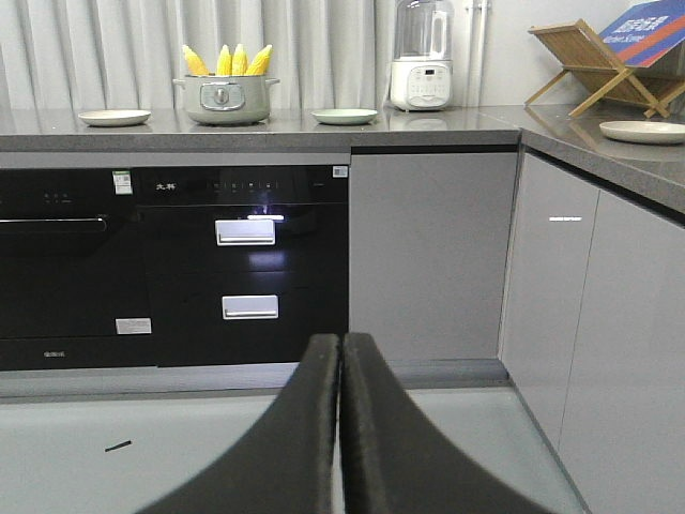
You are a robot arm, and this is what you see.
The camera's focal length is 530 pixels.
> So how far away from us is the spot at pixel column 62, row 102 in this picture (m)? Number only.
1.96
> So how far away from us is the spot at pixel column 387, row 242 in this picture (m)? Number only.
1.52
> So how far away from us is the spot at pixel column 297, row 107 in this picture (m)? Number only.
1.98
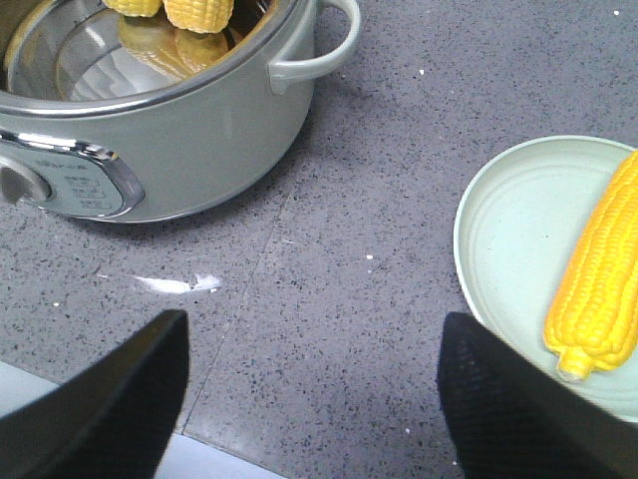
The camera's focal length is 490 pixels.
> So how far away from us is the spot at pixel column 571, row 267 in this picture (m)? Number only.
0.32
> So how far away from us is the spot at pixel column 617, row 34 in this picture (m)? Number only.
0.46
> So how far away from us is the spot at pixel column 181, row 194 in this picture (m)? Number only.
0.30
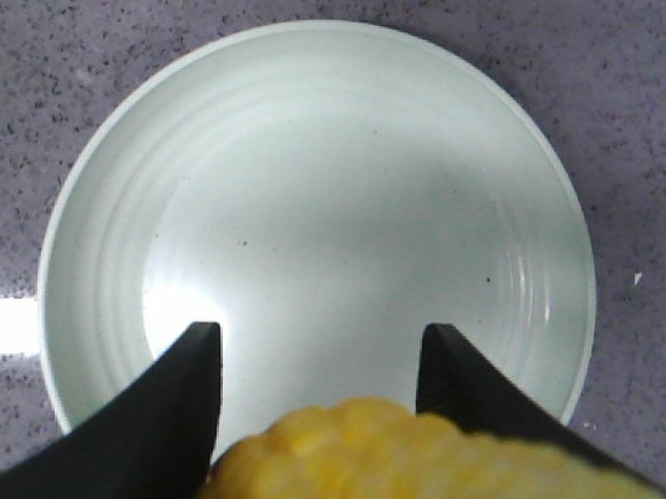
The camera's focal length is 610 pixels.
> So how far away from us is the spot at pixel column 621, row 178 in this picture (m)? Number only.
0.26
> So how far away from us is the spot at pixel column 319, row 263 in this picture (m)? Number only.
0.24
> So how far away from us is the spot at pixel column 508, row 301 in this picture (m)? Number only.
0.24
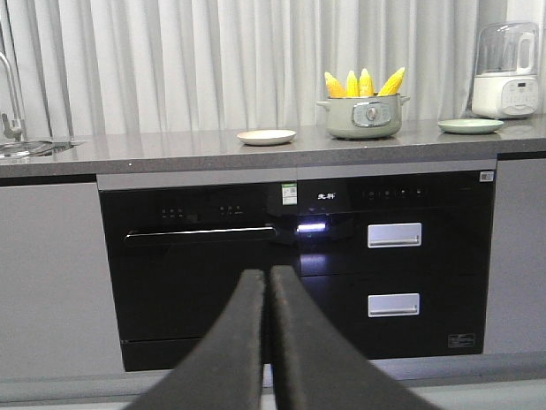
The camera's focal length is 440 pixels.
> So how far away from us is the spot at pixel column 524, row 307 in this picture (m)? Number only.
1.41
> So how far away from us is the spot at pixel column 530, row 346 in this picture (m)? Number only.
1.45
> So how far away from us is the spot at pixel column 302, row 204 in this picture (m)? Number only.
1.28
